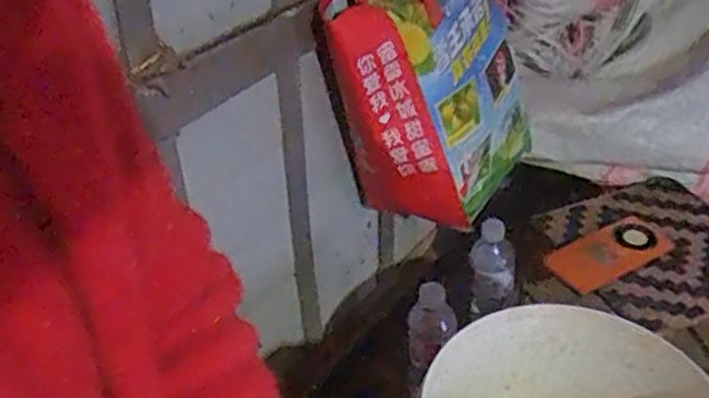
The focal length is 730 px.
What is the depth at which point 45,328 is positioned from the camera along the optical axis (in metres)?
0.363

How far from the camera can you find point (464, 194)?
0.807m

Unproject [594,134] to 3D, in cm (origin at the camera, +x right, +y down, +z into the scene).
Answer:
(31.3, -8.4, 95.5)

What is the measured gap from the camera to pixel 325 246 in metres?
0.937

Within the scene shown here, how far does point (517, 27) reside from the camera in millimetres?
1001

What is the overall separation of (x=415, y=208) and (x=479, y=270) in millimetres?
220

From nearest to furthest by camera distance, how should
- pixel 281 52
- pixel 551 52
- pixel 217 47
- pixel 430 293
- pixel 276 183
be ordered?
pixel 217 47 → pixel 281 52 → pixel 276 183 → pixel 430 293 → pixel 551 52

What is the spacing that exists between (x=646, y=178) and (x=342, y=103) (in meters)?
0.459

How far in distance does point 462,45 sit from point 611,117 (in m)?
0.284

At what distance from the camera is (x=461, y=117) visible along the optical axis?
777 mm

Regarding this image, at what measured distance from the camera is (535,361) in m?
0.757

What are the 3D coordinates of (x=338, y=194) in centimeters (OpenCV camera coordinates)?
(-2.0, -0.5, 90.4)

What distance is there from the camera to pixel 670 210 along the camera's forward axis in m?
0.949

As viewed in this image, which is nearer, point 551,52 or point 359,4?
point 359,4

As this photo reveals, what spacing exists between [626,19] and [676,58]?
0.295ft

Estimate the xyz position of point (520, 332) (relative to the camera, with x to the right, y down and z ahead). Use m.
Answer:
(0.168, 0.135, 0.740)

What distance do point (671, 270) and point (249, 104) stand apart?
523 mm

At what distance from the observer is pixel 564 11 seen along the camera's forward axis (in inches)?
38.48

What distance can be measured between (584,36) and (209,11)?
0.595 meters

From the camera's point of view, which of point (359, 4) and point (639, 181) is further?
point (639, 181)

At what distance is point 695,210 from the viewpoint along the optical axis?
3.114ft

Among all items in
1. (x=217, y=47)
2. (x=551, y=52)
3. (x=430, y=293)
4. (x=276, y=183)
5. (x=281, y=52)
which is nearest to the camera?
(x=217, y=47)
